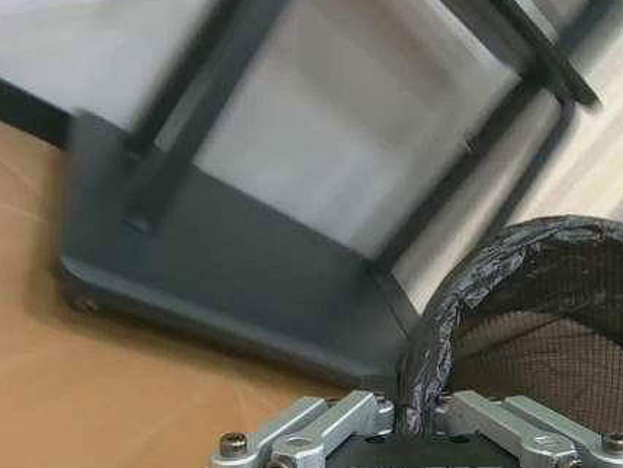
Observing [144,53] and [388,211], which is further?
[388,211]

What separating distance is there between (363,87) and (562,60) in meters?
0.385

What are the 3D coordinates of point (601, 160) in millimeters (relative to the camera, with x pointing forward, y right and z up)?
(1161, 616, 157)

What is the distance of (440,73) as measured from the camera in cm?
110.7

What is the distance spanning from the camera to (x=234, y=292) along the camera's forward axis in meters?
0.752

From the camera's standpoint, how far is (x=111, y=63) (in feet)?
3.047

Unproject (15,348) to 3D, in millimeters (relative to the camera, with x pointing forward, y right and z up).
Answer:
(584, -286, -112)

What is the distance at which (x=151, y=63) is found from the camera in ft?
3.099

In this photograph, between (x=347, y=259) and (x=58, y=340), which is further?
(x=347, y=259)

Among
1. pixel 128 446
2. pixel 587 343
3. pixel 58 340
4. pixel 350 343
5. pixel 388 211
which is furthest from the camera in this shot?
pixel 388 211

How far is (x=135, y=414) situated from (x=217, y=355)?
181 millimetres

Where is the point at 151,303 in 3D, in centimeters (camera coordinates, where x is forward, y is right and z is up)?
(63.6, -17.0, -7.5)

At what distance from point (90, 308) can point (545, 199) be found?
907mm

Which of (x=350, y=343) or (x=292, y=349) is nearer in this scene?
(x=292, y=349)

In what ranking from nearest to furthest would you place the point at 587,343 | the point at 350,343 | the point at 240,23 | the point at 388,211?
the point at 587,343 < the point at 240,23 < the point at 350,343 < the point at 388,211

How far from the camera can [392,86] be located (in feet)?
3.584

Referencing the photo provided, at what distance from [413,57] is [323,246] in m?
0.396

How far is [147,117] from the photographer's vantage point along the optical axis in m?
0.876

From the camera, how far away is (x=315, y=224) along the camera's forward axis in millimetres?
1226

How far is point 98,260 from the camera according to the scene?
2.058 feet

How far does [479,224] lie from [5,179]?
816 mm

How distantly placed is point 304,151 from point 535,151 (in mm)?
429

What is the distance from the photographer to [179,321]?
0.661 m
